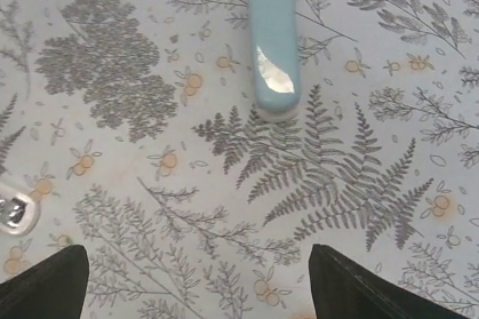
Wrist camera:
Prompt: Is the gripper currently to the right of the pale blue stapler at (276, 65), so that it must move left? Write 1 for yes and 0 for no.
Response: 0

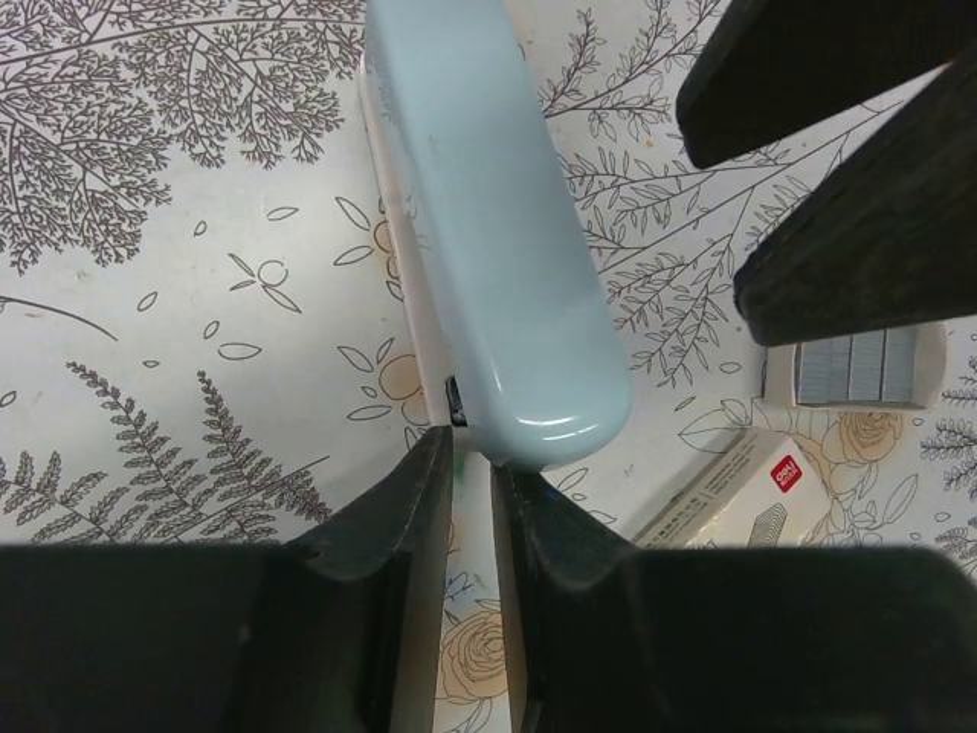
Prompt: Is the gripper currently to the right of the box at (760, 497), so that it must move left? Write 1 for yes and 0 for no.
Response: 0

